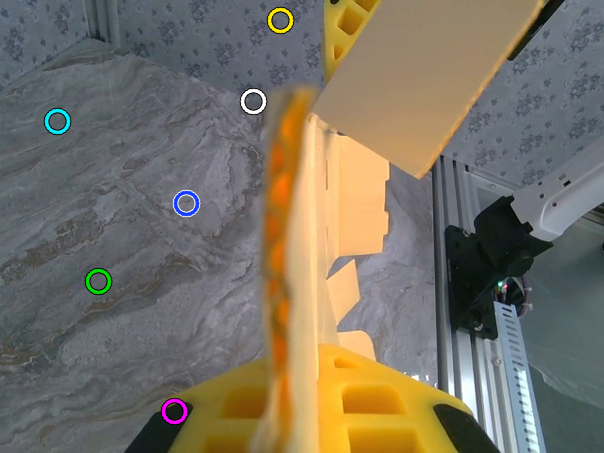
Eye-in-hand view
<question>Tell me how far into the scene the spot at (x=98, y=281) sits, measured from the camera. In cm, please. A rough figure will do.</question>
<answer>41</answer>
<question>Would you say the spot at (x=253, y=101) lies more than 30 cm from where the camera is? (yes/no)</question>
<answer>Yes.</answer>
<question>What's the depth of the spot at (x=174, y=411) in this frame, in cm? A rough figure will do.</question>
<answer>6</answer>
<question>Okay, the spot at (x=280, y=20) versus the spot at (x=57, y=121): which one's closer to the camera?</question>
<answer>spot at (x=57, y=121)</answer>
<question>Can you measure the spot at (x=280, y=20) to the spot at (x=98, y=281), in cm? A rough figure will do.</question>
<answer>54</answer>
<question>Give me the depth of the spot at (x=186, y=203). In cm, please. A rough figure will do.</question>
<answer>52</answer>
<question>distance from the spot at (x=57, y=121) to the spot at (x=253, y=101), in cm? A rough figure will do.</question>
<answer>33</answer>
